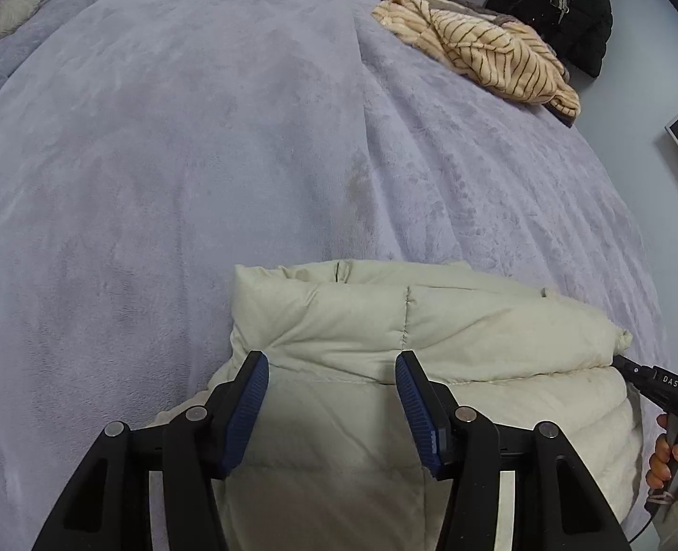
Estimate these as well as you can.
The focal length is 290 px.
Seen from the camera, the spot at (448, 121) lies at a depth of 11.0in.
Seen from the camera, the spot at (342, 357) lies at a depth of 5.0in.
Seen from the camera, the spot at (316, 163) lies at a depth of 7.7in.
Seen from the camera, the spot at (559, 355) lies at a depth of 5.7in.
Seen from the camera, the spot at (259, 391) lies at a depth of 4.0in.
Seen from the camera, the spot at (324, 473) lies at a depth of 4.1in.
